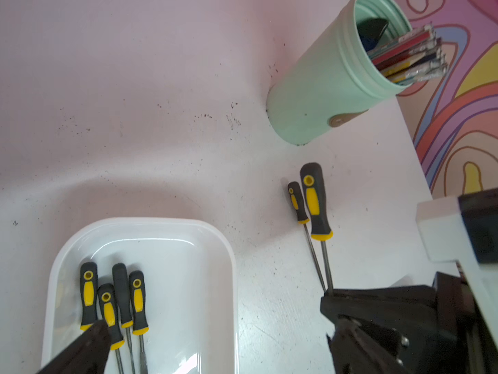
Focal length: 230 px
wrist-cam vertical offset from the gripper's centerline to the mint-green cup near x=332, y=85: 8.2 centimeters up
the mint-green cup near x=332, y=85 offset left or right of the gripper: 12.9 centimeters right
